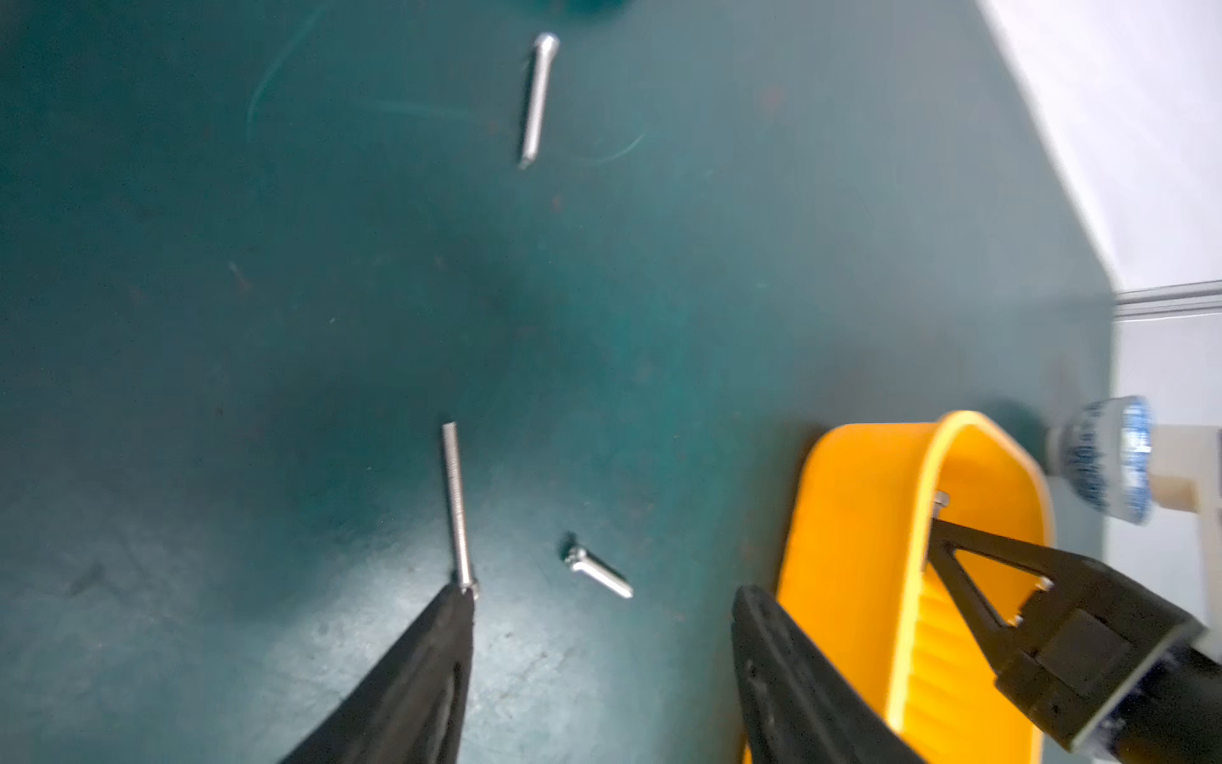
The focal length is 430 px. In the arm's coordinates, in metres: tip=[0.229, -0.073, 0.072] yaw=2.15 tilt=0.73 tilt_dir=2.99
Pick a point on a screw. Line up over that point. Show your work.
Screw: at (583, 563)
Going straight down, the gripper lands at: (513, 534)
Gap right in the image ~ 0.027 m
Gap up in the image ~ -0.014 m
Image right, in the arm's axes = (cos(yaw), sin(yaw)) = (cos(2.15), sin(2.15)) = (-0.547, 0.837)
Image up, in the arm's axes = (-sin(yaw), cos(yaw)) = (-0.837, -0.547)
Move = gap right * image right + gap up * image up = 0.027 * (-0.547, 0.837) + (-0.014) * (-0.837, -0.547) = (-0.003, 0.030) m
New position = tip + move = (0.229, -0.073) + (-0.003, 0.030) = (0.226, -0.043) m
Length of the move = sqrt((-0.003)**2 + 0.030**2) = 0.030 m
Lined up to begin with (within 0.02 m)? 0.030 >= 0.02, so no
